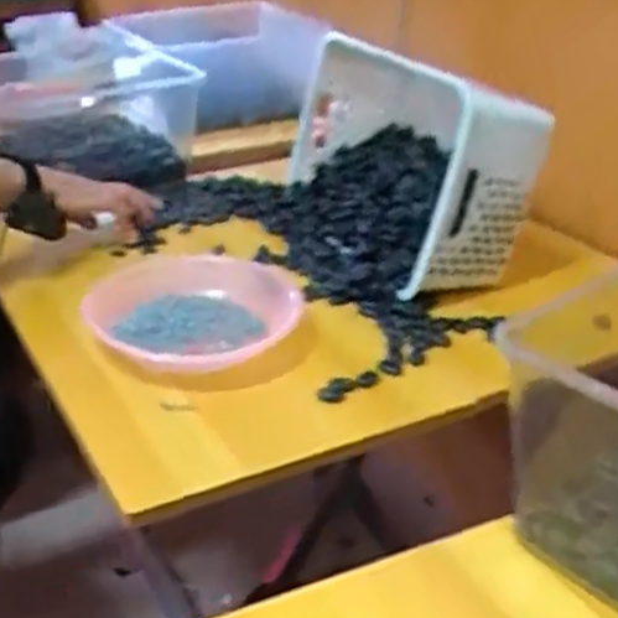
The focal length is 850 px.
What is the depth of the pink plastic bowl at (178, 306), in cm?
79.2
